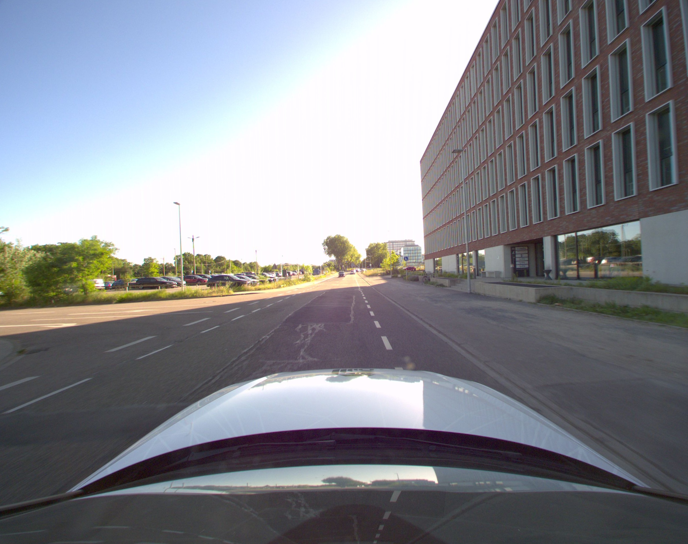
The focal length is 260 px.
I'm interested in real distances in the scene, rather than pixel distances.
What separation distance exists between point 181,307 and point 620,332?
1880 centimetres

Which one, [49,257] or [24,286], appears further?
[24,286]

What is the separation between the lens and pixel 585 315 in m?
7.63

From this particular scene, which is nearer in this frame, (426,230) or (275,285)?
(275,285)

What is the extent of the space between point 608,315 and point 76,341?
1565cm

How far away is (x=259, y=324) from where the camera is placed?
8.07m

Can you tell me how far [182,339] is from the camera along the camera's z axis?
6.93m

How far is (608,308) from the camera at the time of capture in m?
7.74

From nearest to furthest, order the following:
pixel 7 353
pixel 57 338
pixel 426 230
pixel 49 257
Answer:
pixel 7 353, pixel 57 338, pixel 49 257, pixel 426 230

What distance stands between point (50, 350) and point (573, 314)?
14.7 metres

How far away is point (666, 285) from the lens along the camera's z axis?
847cm

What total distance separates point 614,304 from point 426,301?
6.50 meters

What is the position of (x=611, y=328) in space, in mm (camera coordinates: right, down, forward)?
(6301, 1319, 5970)

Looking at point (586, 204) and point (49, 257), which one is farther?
point (49, 257)

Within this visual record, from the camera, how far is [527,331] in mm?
5980

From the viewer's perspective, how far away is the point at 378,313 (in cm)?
976

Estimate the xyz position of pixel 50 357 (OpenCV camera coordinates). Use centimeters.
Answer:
(-697, 201, 631)

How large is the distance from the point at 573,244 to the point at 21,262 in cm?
4274

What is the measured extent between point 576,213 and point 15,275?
4192 centimetres

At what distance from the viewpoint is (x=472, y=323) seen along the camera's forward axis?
705 cm

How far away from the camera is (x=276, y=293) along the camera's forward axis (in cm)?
2392

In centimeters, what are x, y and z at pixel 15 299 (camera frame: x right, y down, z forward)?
(-2799, 233, 2264)

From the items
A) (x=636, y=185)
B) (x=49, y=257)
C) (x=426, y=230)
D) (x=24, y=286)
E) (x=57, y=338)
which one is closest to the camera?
(x=57, y=338)
